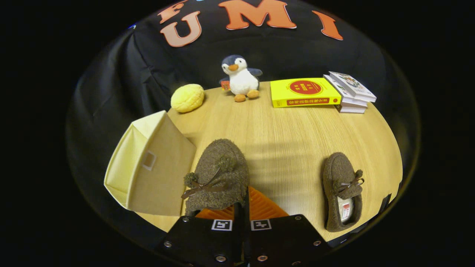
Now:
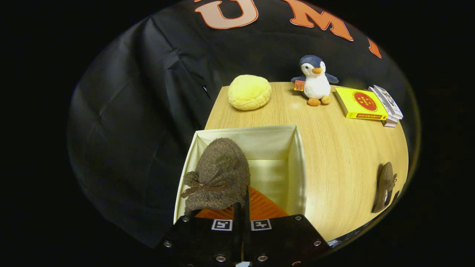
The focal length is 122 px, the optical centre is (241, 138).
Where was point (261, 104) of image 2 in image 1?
[193, 106]
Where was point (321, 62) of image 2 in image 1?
[238, 59]
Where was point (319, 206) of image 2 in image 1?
hidden
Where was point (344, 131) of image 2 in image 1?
[265, 119]
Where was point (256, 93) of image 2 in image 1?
[185, 97]
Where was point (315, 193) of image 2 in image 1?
hidden
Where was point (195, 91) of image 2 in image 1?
[165, 101]
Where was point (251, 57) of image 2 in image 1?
[203, 68]
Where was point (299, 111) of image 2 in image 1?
[223, 108]
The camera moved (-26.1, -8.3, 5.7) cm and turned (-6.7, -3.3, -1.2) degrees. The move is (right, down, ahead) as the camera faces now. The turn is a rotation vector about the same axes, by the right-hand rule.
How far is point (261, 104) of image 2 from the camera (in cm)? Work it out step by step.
Match in image 1: (193, 106)
Lens distortion: too large to triangulate
Estimated depth ≈ 43.1 cm
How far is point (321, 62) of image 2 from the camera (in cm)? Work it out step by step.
Match in image 1: (238, 59)
Lens distortion: too large to triangulate
Estimated depth ≈ 26.7 cm
